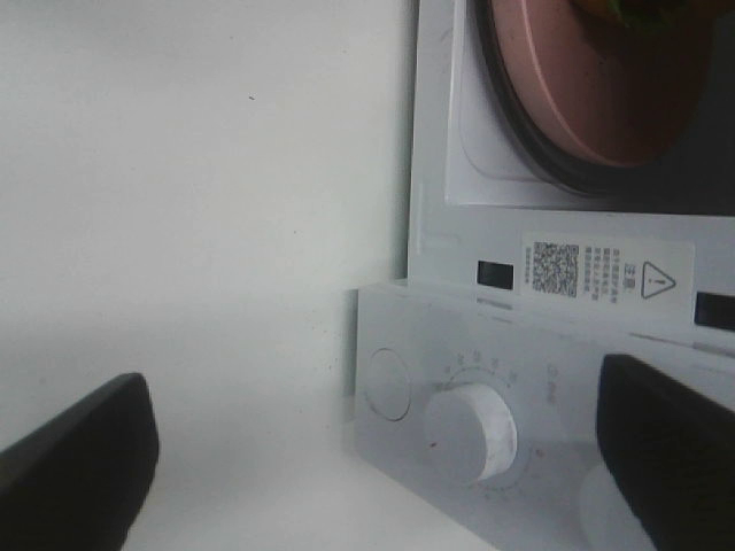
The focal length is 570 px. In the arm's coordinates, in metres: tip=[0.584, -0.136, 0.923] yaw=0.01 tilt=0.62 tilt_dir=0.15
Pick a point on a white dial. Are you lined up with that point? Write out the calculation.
White dial: at (466, 431)
Where the gripper would land if lowered straight down: (139, 238)
Offset right in the image: about 0.084 m
Offset up in the image: about -0.063 m
Image right, in the arm's axes = (cos(yaw), sin(yaw)) = (cos(0.01), sin(0.01)) = (1.000, 0.010)
Image up, in the arm's axes = (-sin(yaw), cos(yaw)) = (-0.010, 1.000)
Move = offset right * image right + offset up * image up = 0.084 * (1.000, 0.010) + (-0.063) * (-0.010, 1.000) = (0.085, -0.062) m
Goal = tip + move = (0.584, -0.136) + (0.085, -0.062) = (0.669, -0.198) m
Length of the move = sqrt(0.085^2 + (-0.062)^2) = 0.105 m
Lined up (within 0.02 m)? 0.105 >= 0.02, so no
